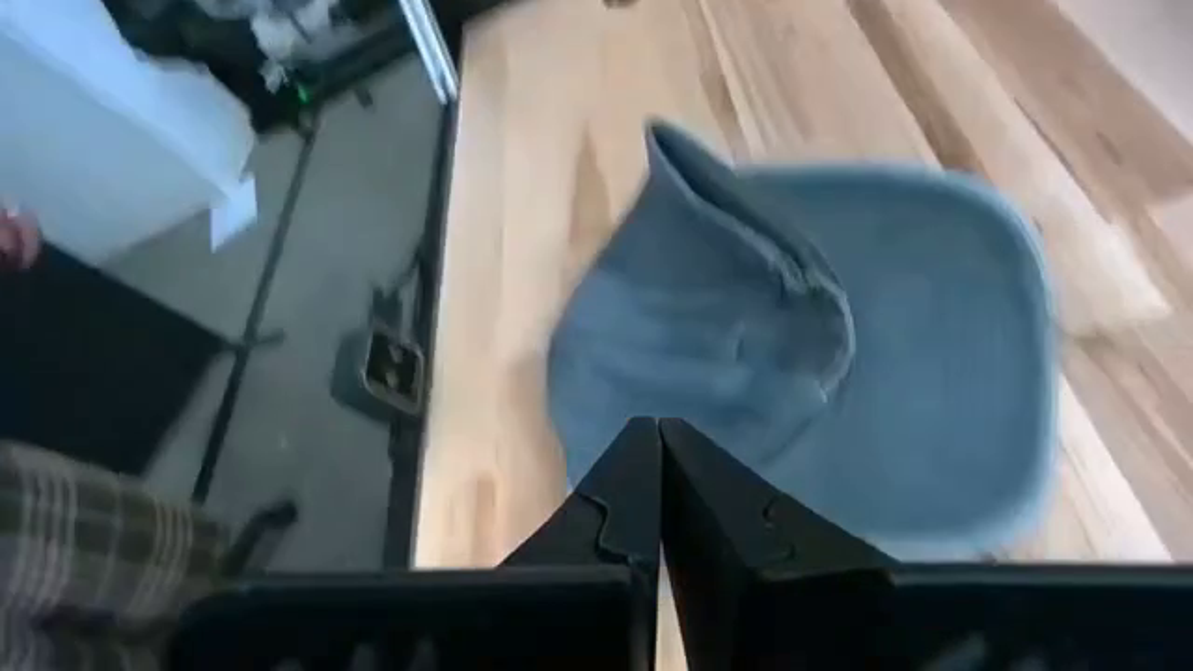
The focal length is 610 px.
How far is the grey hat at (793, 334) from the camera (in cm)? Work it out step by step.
Real size ~ 21.7 cm
Edge pixels: (580, 285), (1054, 395)
Size in pixels = sqrt((1054 - 580)**2 + (395 - 285)**2) = 487 px
Distance from the camera = focal length * real size / size in pixels = 610 * 21.7 / 487 = 27.2 cm
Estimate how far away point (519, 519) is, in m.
0.305
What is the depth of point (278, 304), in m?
2.052
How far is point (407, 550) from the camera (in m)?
0.319
